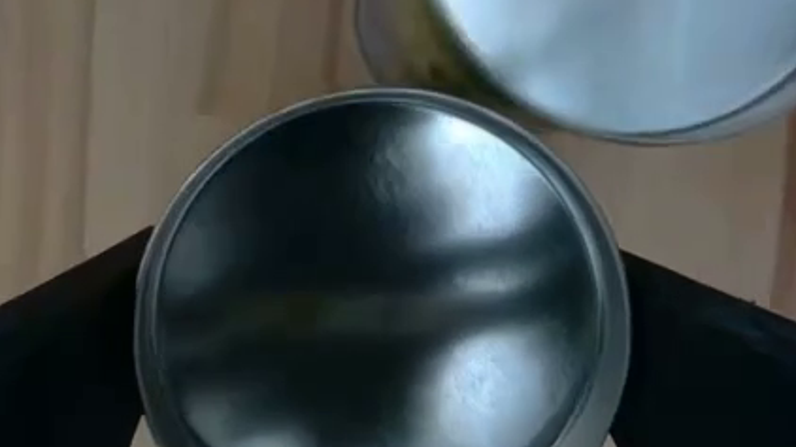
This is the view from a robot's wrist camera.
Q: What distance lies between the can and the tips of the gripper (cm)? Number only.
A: 2.5
